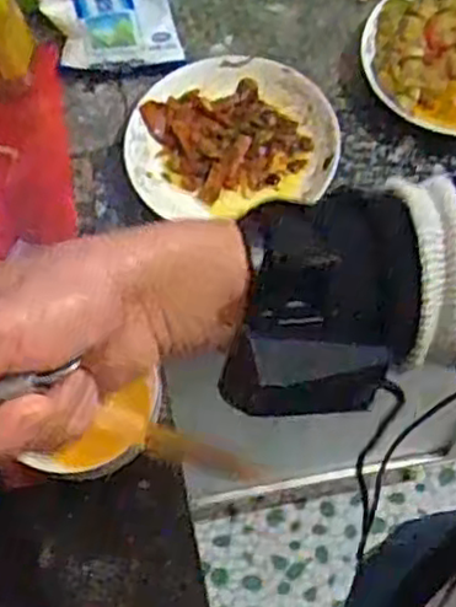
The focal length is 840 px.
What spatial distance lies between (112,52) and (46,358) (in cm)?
55.1

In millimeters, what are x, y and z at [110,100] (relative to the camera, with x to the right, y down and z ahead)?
(-110, -190, 823)

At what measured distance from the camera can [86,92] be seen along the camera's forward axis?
32.31 inches

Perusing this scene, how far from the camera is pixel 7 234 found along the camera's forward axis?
763 mm

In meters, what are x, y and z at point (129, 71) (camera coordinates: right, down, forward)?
(-0.090, -0.215, 0.819)

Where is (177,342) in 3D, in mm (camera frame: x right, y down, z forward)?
(-21, 17, 357)

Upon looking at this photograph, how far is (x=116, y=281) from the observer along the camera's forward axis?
1.079 feet

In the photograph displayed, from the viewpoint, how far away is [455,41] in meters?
0.79

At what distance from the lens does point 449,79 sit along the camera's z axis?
2.551 ft

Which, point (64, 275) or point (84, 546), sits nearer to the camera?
point (64, 275)

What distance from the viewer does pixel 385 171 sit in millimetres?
774

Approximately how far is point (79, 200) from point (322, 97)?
0.24 metres

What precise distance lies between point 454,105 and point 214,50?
0.24 meters

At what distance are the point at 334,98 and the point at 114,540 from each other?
442mm

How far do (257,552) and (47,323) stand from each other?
44.89 inches

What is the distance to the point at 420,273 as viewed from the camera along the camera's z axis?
368 mm

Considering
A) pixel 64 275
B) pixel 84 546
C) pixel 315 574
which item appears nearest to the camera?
pixel 64 275

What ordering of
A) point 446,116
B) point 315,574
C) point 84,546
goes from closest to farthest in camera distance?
point 84,546 → point 446,116 → point 315,574

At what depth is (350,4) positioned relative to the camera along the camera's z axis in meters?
0.86

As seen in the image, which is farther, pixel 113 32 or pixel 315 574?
pixel 315 574

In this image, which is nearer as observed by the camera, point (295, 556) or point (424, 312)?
point (424, 312)

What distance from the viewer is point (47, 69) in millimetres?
827

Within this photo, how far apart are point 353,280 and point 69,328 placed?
123 millimetres
